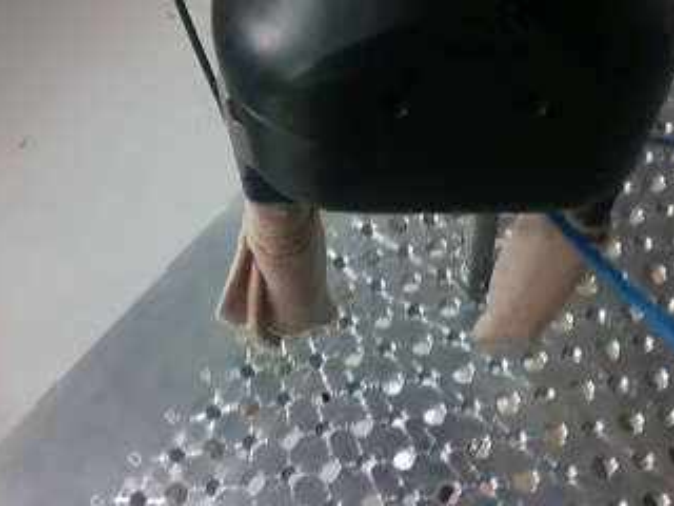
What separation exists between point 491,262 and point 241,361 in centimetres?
10.8

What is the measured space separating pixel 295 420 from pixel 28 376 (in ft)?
0.387

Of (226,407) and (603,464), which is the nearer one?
(603,464)

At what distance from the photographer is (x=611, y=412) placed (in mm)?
231

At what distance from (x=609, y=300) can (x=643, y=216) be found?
4.4 cm

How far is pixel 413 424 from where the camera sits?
238 millimetres

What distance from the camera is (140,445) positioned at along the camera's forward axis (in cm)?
24.9

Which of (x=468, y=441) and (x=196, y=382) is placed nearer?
(x=468, y=441)

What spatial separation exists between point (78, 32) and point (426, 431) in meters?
0.299

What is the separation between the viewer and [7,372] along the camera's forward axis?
27.8cm

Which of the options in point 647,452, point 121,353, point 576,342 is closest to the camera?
point 647,452

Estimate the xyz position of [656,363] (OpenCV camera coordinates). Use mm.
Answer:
(122, 42, 237)

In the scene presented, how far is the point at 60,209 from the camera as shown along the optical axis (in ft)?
1.040

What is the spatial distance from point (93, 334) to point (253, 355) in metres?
0.073

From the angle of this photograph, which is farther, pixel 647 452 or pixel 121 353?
pixel 121 353

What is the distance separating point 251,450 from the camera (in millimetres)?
242

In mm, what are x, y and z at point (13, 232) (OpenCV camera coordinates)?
(-152, -9, 314)

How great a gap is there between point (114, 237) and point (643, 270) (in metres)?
0.234

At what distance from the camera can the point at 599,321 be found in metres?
0.248

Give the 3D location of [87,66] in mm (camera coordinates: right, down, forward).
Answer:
(-136, -102, 365)

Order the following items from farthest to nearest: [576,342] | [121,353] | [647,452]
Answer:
[121,353] → [576,342] → [647,452]

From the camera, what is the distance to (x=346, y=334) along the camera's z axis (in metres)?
0.260

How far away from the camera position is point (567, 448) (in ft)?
0.743
